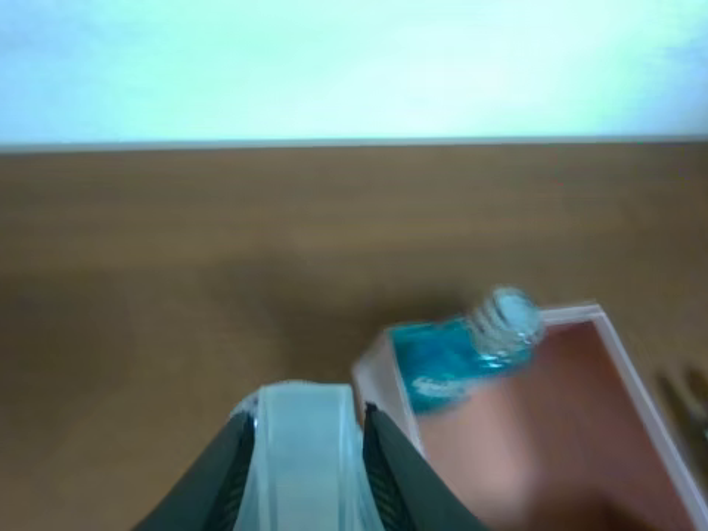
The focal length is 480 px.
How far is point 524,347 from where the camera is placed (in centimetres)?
28.7

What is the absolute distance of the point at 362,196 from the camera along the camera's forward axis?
53.6 cm

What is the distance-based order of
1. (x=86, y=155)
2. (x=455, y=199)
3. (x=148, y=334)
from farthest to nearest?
(x=455, y=199) > (x=86, y=155) > (x=148, y=334)

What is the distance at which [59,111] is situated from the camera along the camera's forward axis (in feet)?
1.451

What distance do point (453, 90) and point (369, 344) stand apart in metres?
0.303

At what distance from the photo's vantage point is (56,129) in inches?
18.05

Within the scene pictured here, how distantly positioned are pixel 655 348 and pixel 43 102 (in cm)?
66.4

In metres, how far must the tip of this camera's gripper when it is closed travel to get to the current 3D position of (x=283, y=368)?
0.328

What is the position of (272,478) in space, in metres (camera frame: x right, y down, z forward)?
(-0.015, 0.038, 0.083)

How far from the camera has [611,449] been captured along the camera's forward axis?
408 millimetres

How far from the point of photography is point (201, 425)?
372mm

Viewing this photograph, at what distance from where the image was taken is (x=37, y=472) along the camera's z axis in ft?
1.072

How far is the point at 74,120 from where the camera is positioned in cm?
45.5

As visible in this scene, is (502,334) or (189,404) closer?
(502,334)

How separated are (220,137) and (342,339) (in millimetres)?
266

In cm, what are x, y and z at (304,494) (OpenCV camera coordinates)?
(-0.9, 4.0, 8.2)

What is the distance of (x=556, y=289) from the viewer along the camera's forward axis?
53.5cm

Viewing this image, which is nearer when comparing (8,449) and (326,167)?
(8,449)

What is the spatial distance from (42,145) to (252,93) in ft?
0.741

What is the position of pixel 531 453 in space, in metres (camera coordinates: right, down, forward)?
(0.153, 0.164, 0.428)

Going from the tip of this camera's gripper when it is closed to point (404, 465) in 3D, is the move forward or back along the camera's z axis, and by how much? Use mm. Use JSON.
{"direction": "back", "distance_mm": 23}

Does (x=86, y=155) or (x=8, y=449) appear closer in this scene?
(x=8, y=449)

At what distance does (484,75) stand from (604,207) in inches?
9.13

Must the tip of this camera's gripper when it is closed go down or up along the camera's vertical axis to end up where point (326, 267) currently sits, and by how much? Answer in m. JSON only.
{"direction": "up", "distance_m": 0.032}

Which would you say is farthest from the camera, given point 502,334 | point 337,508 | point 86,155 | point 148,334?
point 86,155

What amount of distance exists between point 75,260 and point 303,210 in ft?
0.739

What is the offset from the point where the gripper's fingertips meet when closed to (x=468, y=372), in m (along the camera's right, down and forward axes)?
(0.082, 0.036, 0.223)
